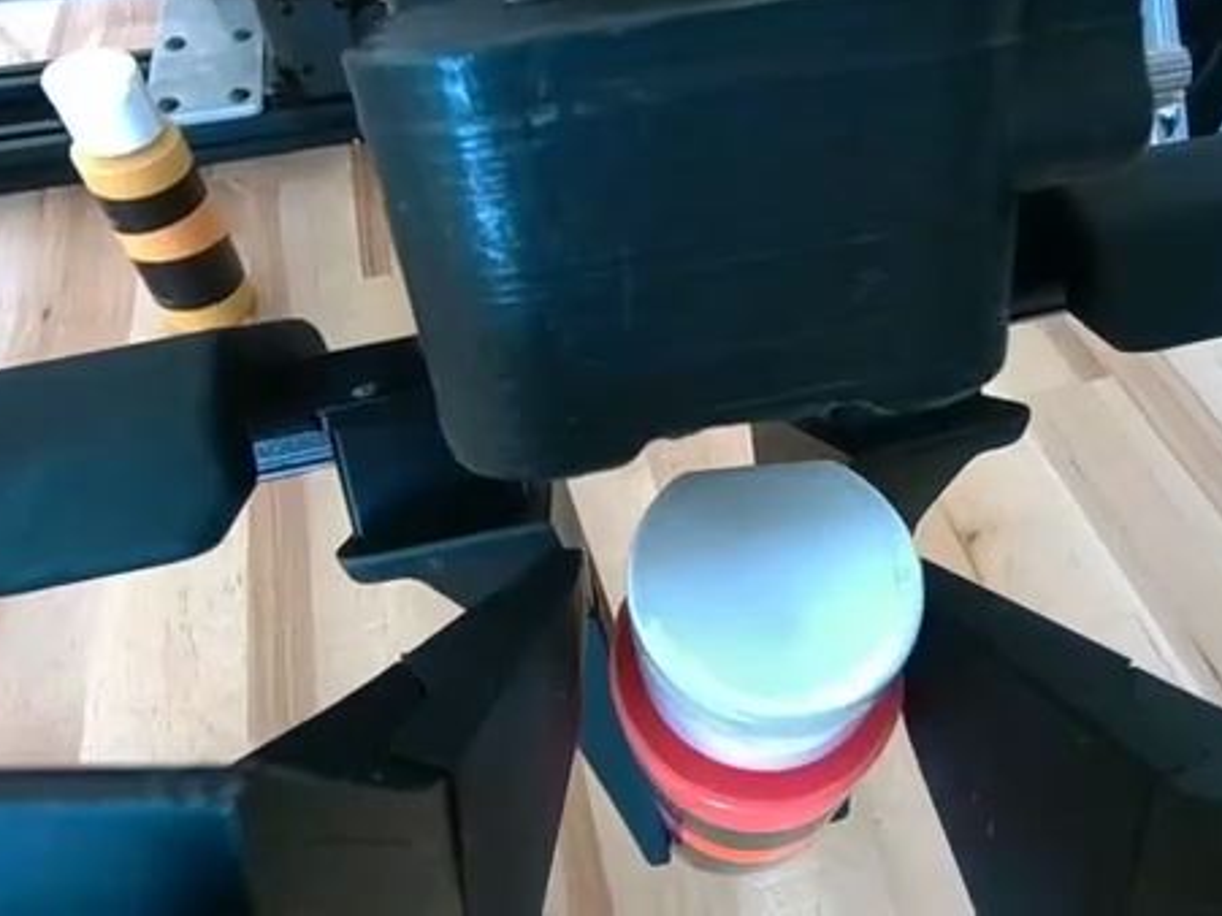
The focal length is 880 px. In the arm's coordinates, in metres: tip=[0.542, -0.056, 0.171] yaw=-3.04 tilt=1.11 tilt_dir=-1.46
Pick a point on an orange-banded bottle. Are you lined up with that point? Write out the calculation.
Orange-banded bottle: at (136, 166)
Spot straight below the gripper: (739, 589)
Error right in the picture ≈ -0.177 m
Error up in the picture ≈ 0.192 m
Picture right, in the arm's axes = (cos(yaw), sin(yaw)) = (cos(-3.04), sin(-3.04)) = (-0.995, -0.101)
Picture up, in the arm's axes = (-sin(yaw), cos(yaw)) = (0.101, -0.995)
Move = error right × picture right + error up × picture up = -0.177 × (-0.995, -0.101) + 0.192 × (0.101, -0.995) = (0.196, -0.173) m
New position = tip + move = (0.542, -0.056) + (0.196, -0.173) = (0.738, -0.229) m
Distance to move = √(0.196² + (-0.173)²) = 0.261 m
Lined up (within 0.02 m)? 0.261 ≥ 0.02, so no
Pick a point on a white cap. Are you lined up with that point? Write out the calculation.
White cap: at (93, 85)
Spot straight below the gripper: (739, 589)
Error right in the picture ≈ -0.181 m
Error up in the picture ≈ 0.194 m
Picture right, in the arm's axes = (cos(yaw), sin(yaw)) = (cos(-3.04), sin(-3.04)) = (-0.995, -0.101)
Picture up, in the arm's axes = (-sin(yaw), cos(yaw)) = (0.101, -0.995)
Move = error right × picture right + error up × picture up = -0.181 × (-0.995, -0.101) + 0.194 × (0.101, -0.995) = (0.200, -0.175) m
New position = tip + move = (0.542, -0.056) + (0.200, -0.175) = (0.742, -0.231) m
Distance to move = √(0.200² + (-0.175)²) = 0.266 m
Lined up (within 0.02 m)? 0.266 ≥ 0.02, so no
